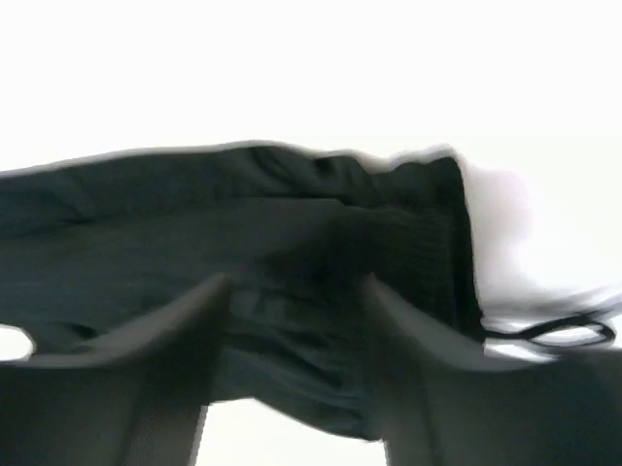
Question: The surface at (237, 277) and the surface at (347, 82): which one is nearer to the camera?
Answer: The surface at (347, 82), I think.

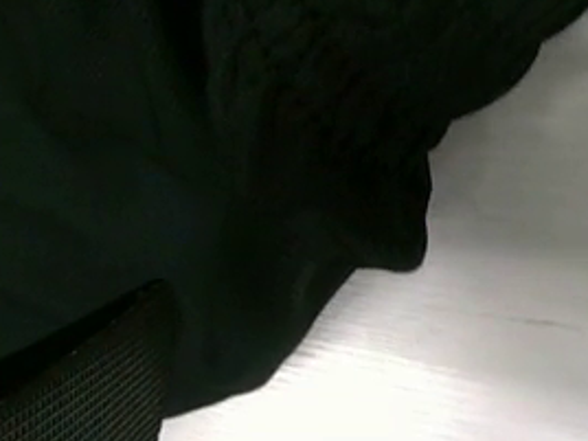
Question: The surface at (102, 437) and the surface at (558, 396): which one is nearer to the camera?
Answer: The surface at (102, 437), I think.

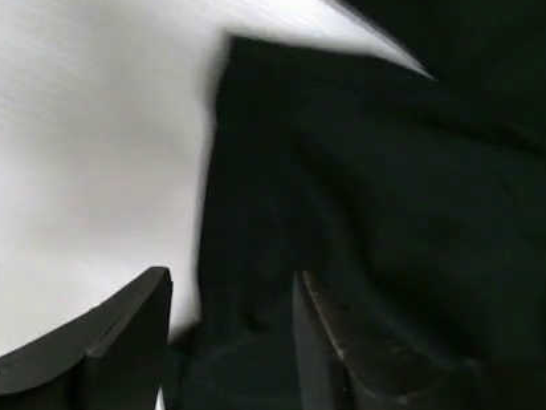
Question: The surface at (268, 362) and the surface at (47, 7): which one is nearer to the camera?
Answer: The surface at (47, 7), I think.

